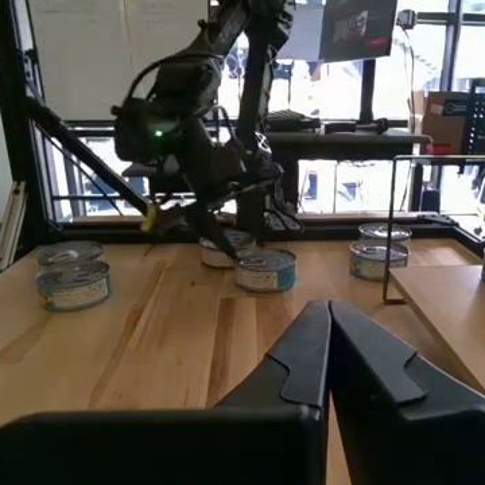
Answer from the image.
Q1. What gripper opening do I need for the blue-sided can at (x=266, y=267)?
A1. roughly 3.1 inches

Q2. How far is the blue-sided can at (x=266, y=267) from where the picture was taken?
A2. roughly 22.7 inches

